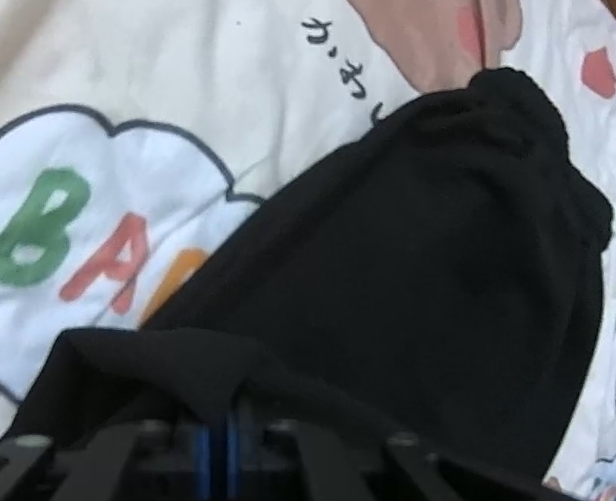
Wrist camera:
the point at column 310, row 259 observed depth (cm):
24.7
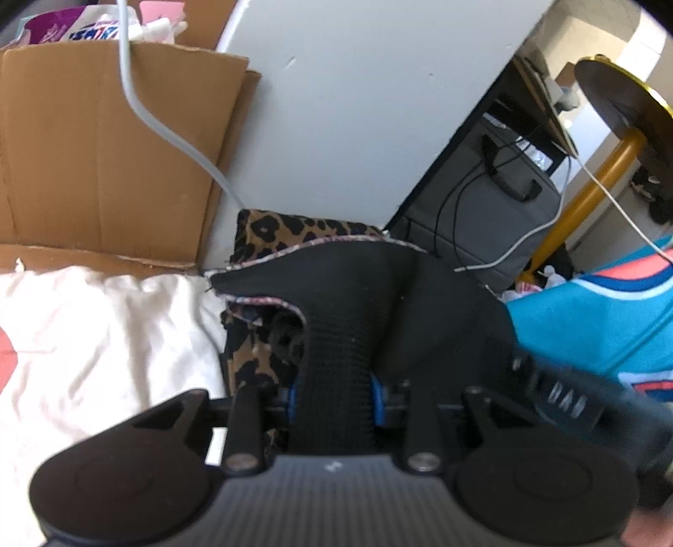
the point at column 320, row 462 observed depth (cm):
6.1
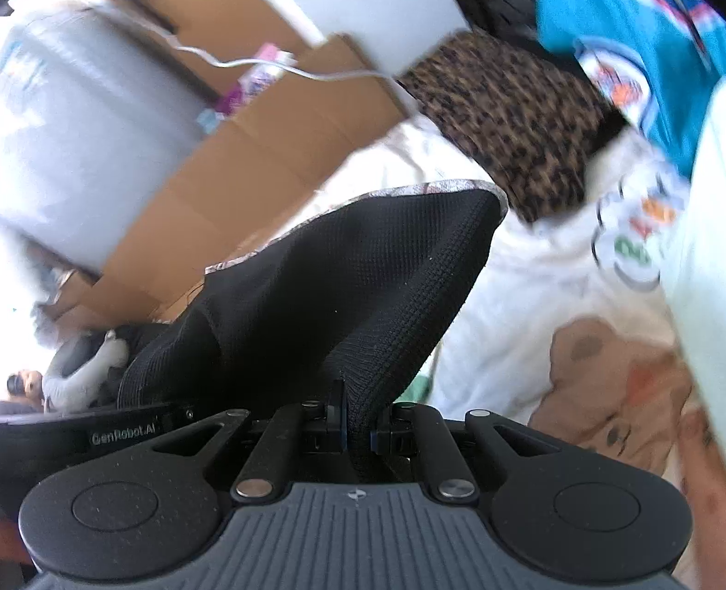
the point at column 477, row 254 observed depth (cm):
13.1
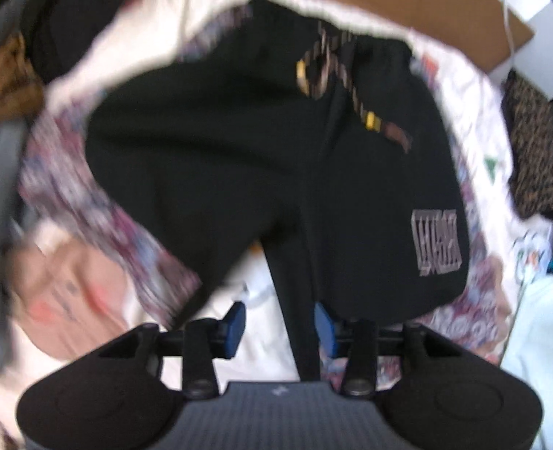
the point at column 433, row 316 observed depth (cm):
32.8
